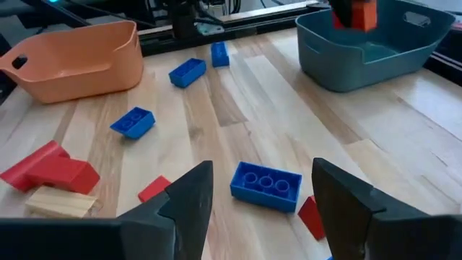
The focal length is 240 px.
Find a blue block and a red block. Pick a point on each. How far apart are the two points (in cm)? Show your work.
Blue block: at (265, 186), depth ~ 22.5 cm
Red block: at (157, 183), depth ~ 22.7 cm
Offset in the image plane ~ 10.4 cm
Depth offset = 22.7 - 22.5 = 0.2 cm
Total distance = sqrt(offset in the image plane**2 + depth offset**2) = sqrt(10.4**2 + 0.2**2) = 10.4 cm
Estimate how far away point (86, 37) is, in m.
0.453
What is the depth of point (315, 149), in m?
0.280
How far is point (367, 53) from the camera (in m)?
0.438
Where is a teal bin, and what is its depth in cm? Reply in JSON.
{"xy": [350, 58], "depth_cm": 30.6}
